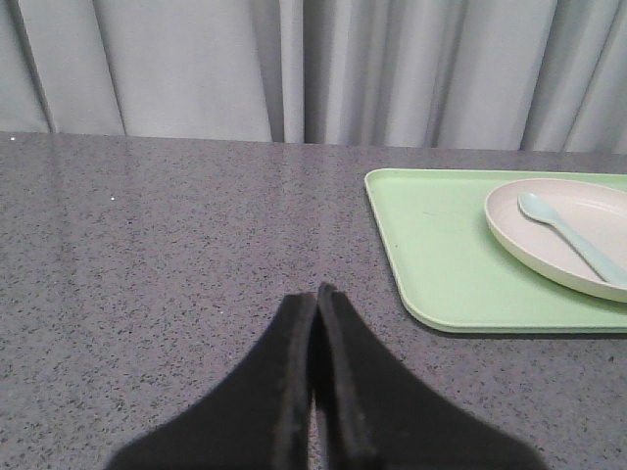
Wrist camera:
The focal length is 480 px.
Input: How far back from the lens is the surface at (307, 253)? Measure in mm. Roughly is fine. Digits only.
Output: 432
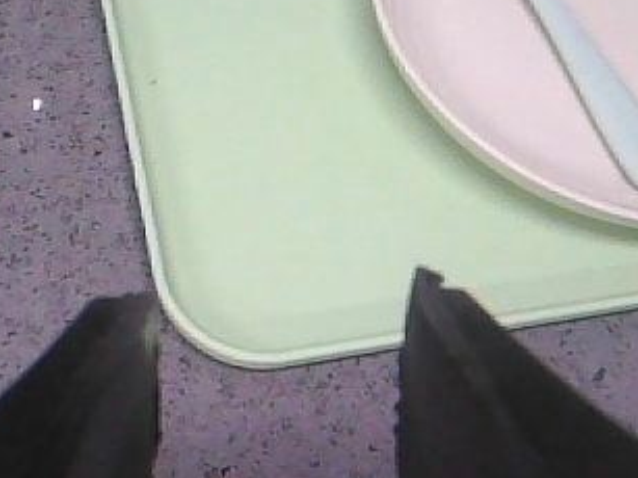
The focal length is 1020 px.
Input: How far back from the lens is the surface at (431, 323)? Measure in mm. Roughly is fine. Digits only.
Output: 109
